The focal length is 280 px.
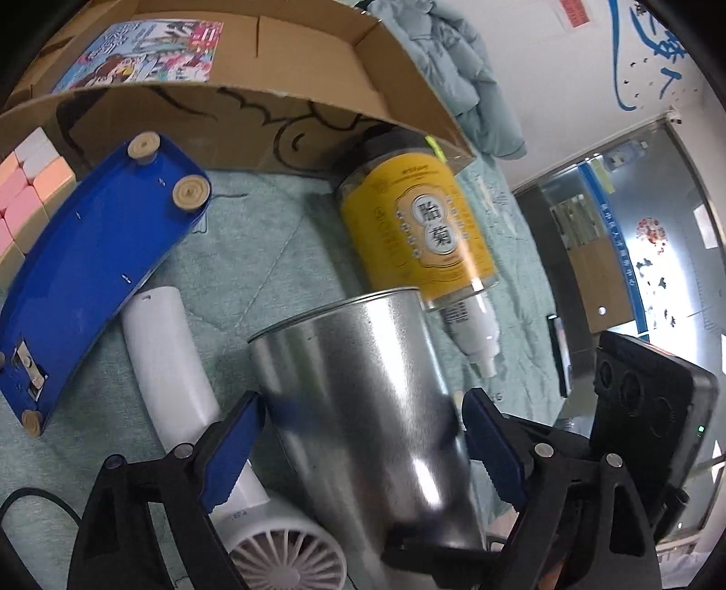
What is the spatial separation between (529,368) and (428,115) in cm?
36.7

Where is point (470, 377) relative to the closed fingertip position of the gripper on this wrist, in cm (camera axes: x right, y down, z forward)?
(10.7, 2.7, 13.0)

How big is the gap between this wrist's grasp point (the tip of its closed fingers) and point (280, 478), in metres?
0.074

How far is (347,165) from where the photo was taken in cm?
18.4

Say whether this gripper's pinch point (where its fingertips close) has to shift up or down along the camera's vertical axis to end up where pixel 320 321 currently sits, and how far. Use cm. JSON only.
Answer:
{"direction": "up", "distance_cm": 3.3}

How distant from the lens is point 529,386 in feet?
1.114

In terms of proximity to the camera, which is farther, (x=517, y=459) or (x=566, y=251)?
(x=566, y=251)

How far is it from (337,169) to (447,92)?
432 millimetres

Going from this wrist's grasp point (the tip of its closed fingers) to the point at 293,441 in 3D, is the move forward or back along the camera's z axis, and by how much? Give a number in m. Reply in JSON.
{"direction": "back", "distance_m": 0.032}

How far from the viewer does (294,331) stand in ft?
0.299

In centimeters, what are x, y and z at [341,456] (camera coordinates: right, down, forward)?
(-0.7, 4.9, 8.8)

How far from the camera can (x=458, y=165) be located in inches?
9.12

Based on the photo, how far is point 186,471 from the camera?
0.060 meters

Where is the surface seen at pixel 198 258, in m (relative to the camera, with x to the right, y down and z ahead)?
(-0.095, -0.033, 0.139)

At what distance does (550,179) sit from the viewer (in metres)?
1.934

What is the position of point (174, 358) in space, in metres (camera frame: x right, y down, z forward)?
(-0.080, 0.018, 0.099)

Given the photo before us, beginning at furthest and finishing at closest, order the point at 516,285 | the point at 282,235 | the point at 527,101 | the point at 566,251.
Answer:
the point at 566,251 → the point at 527,101 → the point at 516,285 → the point at 282,235

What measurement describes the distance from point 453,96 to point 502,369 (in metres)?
0.514

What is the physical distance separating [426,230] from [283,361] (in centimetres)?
11.7

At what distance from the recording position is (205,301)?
0.138 m

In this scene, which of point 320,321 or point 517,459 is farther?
point 320,321

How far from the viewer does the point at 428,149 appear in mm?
177

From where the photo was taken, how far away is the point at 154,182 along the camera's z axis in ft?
0.285

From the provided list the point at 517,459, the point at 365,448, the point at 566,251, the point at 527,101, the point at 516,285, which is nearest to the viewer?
the point at 517,459

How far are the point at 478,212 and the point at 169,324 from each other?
41.3 centimetres

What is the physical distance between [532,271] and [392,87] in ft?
1.422

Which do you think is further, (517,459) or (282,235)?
(282,235)
